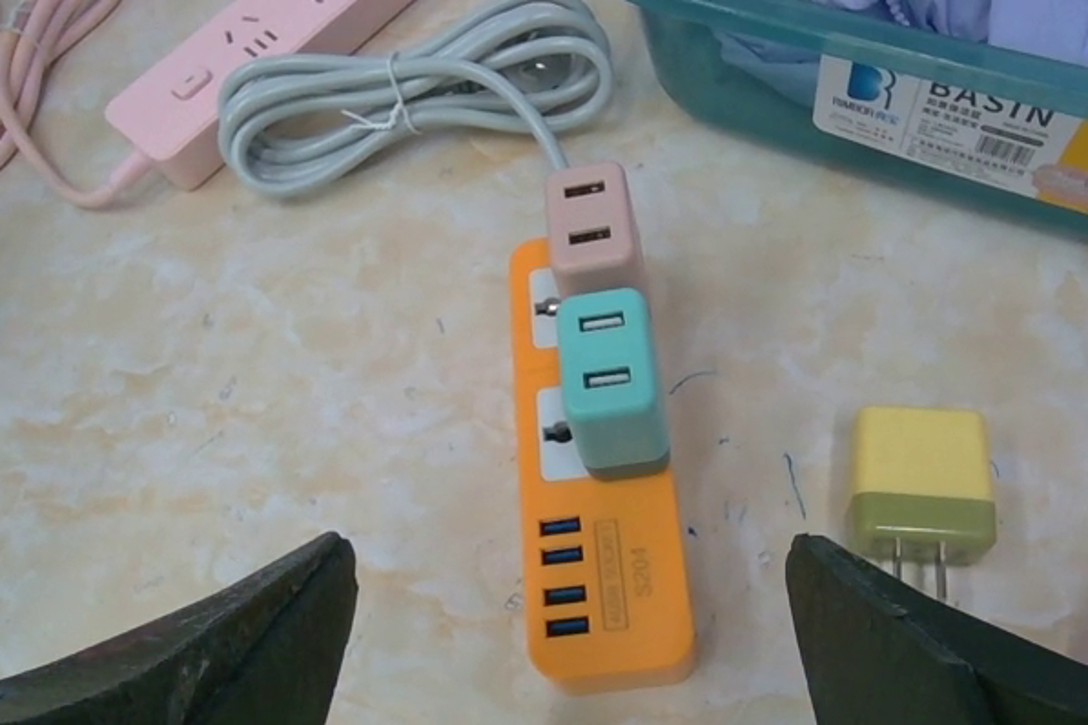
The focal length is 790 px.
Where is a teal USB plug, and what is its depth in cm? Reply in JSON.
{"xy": [611, 387], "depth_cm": 20.8}
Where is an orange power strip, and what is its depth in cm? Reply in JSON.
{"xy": [605, 578], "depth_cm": 23.4}
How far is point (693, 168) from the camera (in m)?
0.34
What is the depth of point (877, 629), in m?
0.10
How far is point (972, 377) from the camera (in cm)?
27.7
